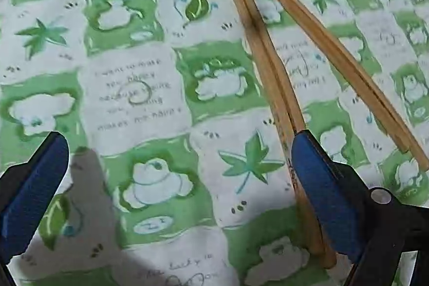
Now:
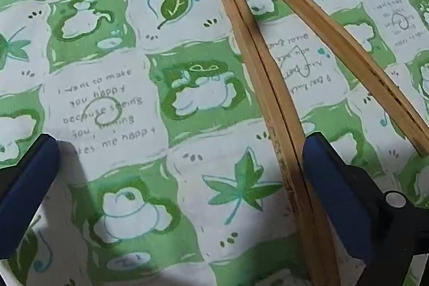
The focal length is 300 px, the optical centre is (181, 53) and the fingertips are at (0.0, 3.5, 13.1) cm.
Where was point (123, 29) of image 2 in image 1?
[153, 25]
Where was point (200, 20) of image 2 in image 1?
[218, 23]
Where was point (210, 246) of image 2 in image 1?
[223, 212]
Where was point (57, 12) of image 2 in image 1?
[92, 5]
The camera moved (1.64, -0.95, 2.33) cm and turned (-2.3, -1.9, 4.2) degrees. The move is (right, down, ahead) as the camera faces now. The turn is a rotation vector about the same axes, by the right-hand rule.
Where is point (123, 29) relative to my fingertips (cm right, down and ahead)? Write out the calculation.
Match in image 1: (153, 25)
Lens distortion: small
Without the rotation = (153, 25) rotated by (2.3, 1.9, -4.2) degrees = (160, 15)
Shift in x = 160 - 123 = 37 px
Pixels from centre = 160 - 181 = -21 px
Depth = (focal length × move right - pixels from centre × move ahead) / shift = (300 × 1.64 - (-21) × 2.33) / 37 = (492 - (-48.93)) / 37 = 540.93 / 37 = 14.6 cm
Right of the camera = (x - centre x) × depth / focal length = (123 - 181) × 14.6 / 300 = -2.8 cm
Down from the camera = (y - centre y) × depth / focal length = (29 - 53) × 14.6 / 300 = -1.2 cm
Offset = (right, down, depth) - fingertips = (-2.8, -1.2, 14.6) - (0.0, 3.5, 13.1) = (-2.8, -4.7, 1.5) cm
Would closing now pinch that exact spot? no
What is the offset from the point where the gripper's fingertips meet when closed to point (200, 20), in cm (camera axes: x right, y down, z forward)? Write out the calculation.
Match in image 1: (218, 23)
Lens distortion: small
Without the rotation = (218, 23) rotated by (2.3, 1.9, -4.2) degrees = (226, 8)
Shift in x = 226 - 200 = 26 px
Pixels from centre = 226 - 181 = 45 px
Depth = (focal length × move right - pixels from centre × move ahead) / shift = (300 × 1.64 - 45 × 2.33) / 26 = (492 - 104.85) / 26 = 387.15 / 26 = 14.9 cm
Right of the camera = (x - centre x) × depth / focal length = (200 - 181) × 14.9 / 300 = 0.9 cm
Down from the camera = (y - centre y) × depth / focal length = (20 - 53) × 14.9 / 300 = -1.6 cm
Offset = (right, down, depth) - fingertips = (0.9, -1.6, 14.9) - (0.0, 3.5, 13.1) = (0.9, -5.1, 1.8) cm
Would closing now pinch that exact spot? no
